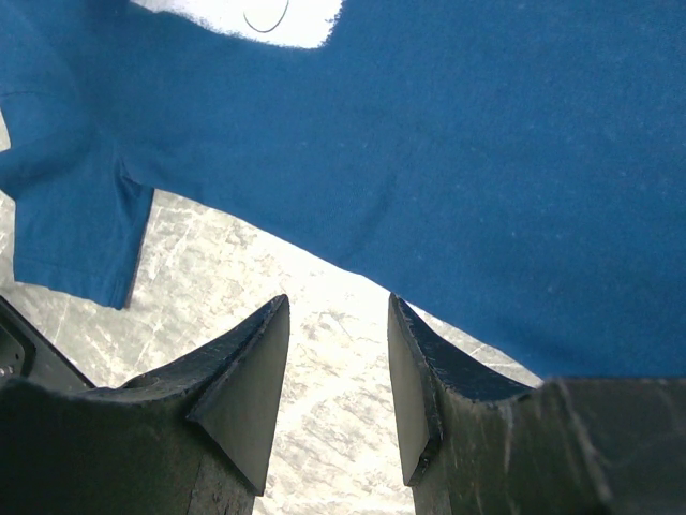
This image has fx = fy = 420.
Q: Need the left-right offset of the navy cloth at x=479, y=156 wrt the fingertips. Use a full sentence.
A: The off-center distance of the navy cloth at x=479, y=156 from the gripper centerline is 7.3 cm right.
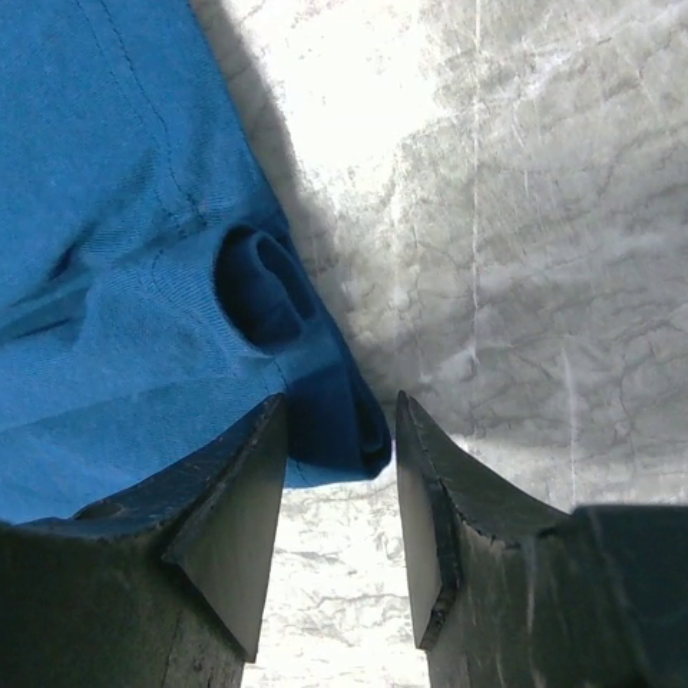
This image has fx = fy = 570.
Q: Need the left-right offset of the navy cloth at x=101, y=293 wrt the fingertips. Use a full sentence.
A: The off-center distance of the navy cloth at x=101, y=293 from the gripper centerline is 6.7 cm left.
